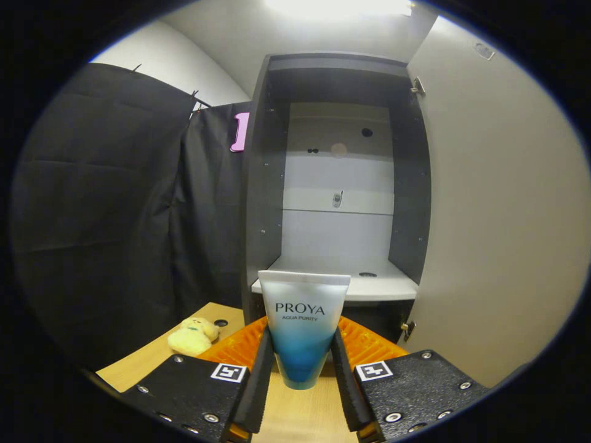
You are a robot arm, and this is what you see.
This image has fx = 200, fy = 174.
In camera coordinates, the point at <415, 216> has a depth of 40.0 cm.
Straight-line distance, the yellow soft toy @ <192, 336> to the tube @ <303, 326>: 51.7 cm.
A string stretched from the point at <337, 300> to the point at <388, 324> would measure 48.1 cm.
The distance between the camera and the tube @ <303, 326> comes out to 10.0 cm.
